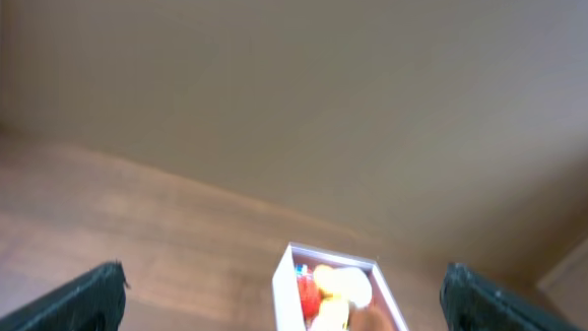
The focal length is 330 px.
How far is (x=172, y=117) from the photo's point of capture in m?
0.754

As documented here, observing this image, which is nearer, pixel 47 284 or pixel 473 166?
pixel 47 284

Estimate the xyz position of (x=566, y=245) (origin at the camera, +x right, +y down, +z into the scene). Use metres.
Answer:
(0.817, 0.239, 1.005)

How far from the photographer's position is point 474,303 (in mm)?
80

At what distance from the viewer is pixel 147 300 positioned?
0.509m

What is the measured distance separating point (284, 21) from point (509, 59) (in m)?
0.495

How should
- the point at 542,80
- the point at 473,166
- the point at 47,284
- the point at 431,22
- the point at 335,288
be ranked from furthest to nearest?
1. the point at 473,166
2. the point at 542,80
3. the point at 431,22
4. the point at 335,288
5. the point at 47,284

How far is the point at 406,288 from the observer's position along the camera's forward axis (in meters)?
0.781

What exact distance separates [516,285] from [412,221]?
39.4 centimetres

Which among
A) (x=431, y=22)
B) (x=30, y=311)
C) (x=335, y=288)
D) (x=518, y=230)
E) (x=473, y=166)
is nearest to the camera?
(x=30, y=311)

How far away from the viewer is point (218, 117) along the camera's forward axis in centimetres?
75.8

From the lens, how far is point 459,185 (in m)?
0.880

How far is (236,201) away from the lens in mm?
829

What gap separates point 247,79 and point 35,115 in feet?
1.643

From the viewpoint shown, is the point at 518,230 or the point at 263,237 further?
the point at 518,230

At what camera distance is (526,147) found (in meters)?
0.833

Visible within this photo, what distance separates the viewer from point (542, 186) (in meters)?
0.894

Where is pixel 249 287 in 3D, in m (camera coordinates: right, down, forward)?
(-0.083, 0.226, 0.608)

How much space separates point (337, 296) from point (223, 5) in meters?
0.595

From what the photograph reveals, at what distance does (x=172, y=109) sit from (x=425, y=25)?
0.575 meters

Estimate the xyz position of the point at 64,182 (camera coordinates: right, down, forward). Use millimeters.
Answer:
(-469, 34, 656)

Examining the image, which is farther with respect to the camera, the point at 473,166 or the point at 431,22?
the point at 473,166

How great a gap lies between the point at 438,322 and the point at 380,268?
16.3 cm
